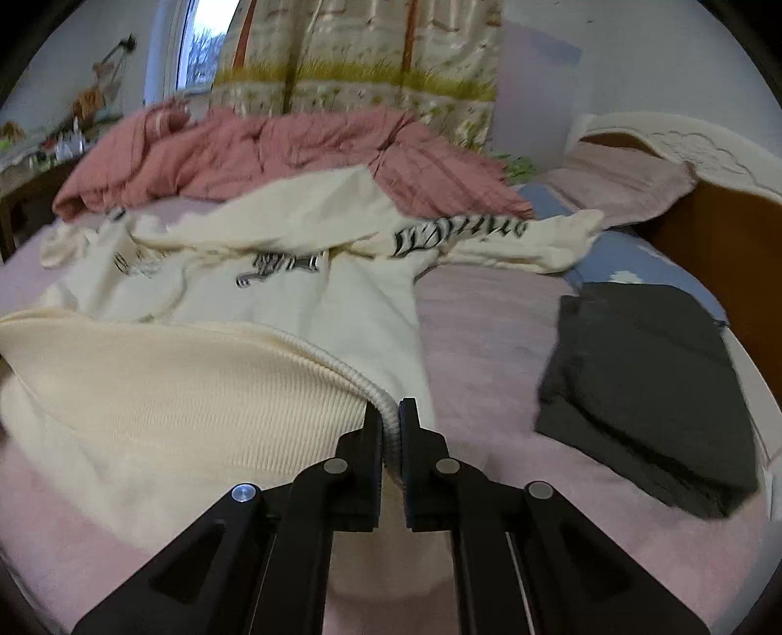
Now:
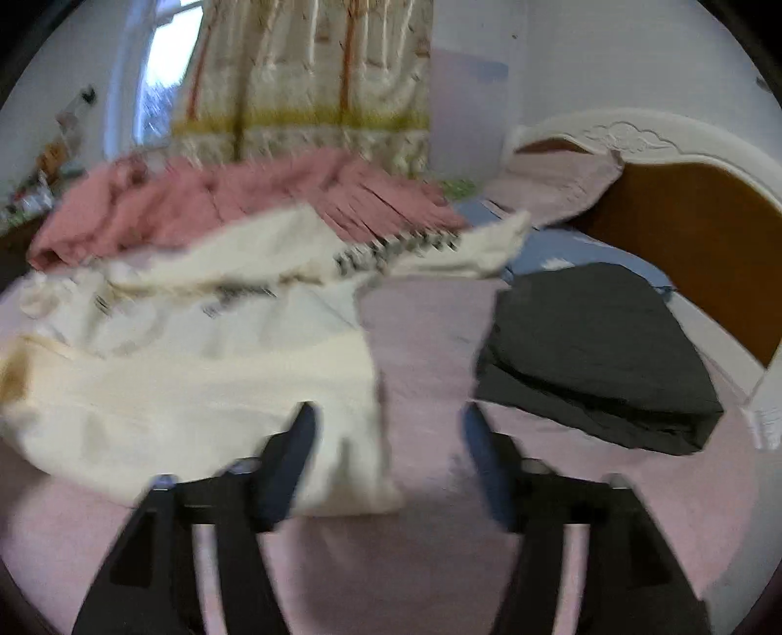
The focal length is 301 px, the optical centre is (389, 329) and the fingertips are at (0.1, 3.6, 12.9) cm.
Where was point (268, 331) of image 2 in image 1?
[309, 313]
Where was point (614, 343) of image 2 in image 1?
[683, 395]
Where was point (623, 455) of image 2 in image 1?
[661, 514]
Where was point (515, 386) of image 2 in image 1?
[581, 426]
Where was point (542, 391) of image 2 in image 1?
[607, 437]
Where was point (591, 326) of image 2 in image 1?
[664, 371]
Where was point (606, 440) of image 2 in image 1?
[651, 495]
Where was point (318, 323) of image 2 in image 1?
[366, 308]
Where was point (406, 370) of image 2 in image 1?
[463, 383]
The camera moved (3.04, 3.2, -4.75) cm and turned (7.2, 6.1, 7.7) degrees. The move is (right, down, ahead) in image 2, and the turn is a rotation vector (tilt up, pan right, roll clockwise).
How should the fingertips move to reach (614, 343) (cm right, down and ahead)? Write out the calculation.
Same point in image 1: (683, 395)
Lens distortion: too large to triangulate
Depth ≈ 23.8 cm
Right of the camera ≈ 22.4 cm
Down from the camera ≈ 1.4 cm
Offset = (right, down, depth) - fingertips = (22.4, 1.4, 23.8) - (0.1, 3.6, 12.9) = (22.3, -2.2, 10.9) cm
Is that point where the fingertips would close? no
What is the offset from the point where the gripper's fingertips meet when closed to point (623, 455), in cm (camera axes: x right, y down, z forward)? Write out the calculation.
Same point in image 1: (661, 514)
Lens distortion: too large to triangulate
Depth ≈ 19.3 cm
Right of the camera ≈ 21.3 cm
Down from the camera ≈ 11.5 cm
Offset = (right, down, depth) - fingertips = (21.3, 11.5, 19.3) - (0.1, 3.6, 12.9) = (21.2, 7.9, 6.4) cm
Is that point where the fingertips would close? no
